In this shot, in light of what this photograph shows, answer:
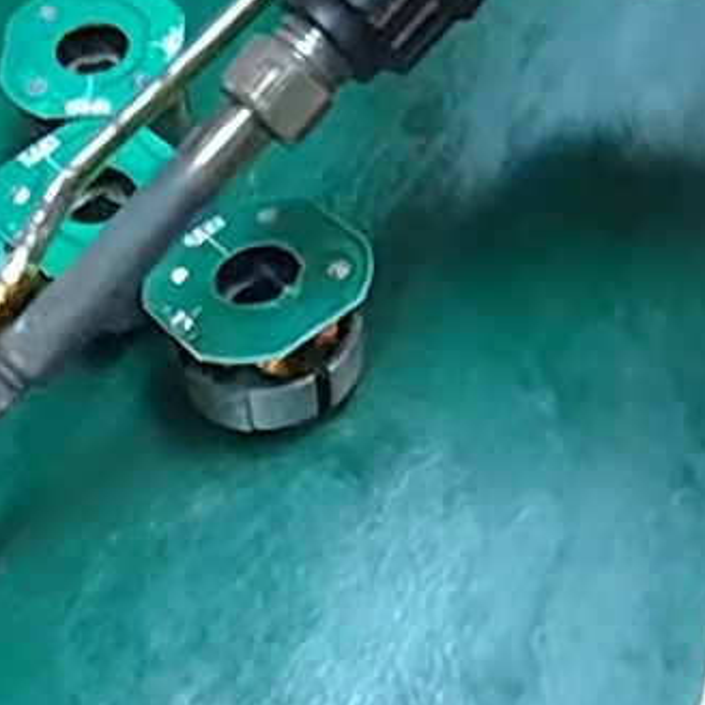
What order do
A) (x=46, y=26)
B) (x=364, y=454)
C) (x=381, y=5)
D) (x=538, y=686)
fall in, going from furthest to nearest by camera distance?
(x=46, y=26) → (x=364, y=454) → (x=538, y=686) → (x=381, y=5)

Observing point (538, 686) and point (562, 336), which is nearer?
point (538, 686)

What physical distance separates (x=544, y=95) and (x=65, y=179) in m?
0.102

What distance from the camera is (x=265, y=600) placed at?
0.576 ft

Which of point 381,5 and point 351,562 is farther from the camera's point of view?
point 351,562

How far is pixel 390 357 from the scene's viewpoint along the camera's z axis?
0.648ft

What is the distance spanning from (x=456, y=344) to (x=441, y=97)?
0.174 ft

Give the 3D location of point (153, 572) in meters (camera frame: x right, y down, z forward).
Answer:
(-0.028, 0.031, 0.177)

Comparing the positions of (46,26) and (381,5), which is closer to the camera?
(381,5)

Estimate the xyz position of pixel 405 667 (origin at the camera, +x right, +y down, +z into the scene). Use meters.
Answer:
(0.007, 0.041, 0.170)

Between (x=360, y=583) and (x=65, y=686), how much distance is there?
0.138ft

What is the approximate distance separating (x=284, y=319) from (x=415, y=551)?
38mm

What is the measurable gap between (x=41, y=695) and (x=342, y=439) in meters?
0.056

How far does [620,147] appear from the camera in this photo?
0.224m

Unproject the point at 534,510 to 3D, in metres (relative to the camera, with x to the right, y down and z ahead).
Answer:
(0.025, 0.022, 0.182)

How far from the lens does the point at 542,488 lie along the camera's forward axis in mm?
184

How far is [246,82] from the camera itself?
146mm

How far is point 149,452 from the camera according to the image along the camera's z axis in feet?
0.617

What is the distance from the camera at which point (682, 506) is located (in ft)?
0.593

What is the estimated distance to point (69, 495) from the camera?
18.5 cm

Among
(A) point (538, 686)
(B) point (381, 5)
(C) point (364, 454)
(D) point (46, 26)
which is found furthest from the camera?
(D) point (46, 26)

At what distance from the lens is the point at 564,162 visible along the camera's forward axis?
8.73 inches
